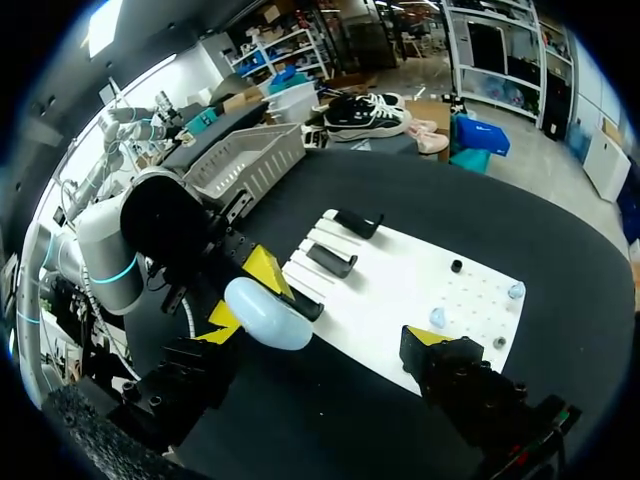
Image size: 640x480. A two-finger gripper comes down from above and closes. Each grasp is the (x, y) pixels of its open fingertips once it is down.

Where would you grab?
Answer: [[416, 324], [449, 320]]

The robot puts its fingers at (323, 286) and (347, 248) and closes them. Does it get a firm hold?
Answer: Yes

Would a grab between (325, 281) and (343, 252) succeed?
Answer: Yes

